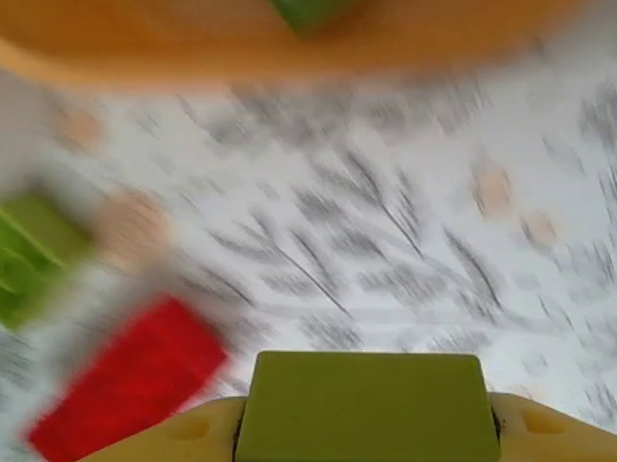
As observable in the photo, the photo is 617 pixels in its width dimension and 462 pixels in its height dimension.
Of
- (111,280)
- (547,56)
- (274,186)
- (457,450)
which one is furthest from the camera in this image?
(111,280)

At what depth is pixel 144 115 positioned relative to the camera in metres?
0.20

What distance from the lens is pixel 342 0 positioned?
0.17 m

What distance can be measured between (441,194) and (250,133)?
63mm

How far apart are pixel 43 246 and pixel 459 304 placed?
0.13m

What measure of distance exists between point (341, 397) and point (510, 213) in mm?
119

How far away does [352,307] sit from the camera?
200mm

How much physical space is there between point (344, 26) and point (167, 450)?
13.4cm

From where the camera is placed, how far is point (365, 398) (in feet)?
0.26

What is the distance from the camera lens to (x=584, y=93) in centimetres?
17.0

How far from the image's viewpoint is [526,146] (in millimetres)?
177

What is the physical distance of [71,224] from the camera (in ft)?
0.71

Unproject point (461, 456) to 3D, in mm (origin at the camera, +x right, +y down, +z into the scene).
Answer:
(17, 26, 71)

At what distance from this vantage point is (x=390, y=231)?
192 millimetres

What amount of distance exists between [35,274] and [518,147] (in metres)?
0.15

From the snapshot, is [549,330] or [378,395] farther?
[549,330]

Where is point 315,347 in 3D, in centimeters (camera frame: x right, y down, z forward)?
(0.3, 3.8, 20.7)

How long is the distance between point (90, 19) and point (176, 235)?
7.2 centimetres

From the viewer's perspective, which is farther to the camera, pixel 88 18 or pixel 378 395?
pixel 88 18

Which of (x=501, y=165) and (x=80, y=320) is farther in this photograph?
(x=80, y=320)

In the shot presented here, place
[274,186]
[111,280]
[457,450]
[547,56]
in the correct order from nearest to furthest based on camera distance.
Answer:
[457,450], [547,56], [274,186], [111,280]

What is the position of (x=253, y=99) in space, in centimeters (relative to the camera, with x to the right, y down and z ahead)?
(-1.7, -4.1, 19.4)

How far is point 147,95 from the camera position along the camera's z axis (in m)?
0.20
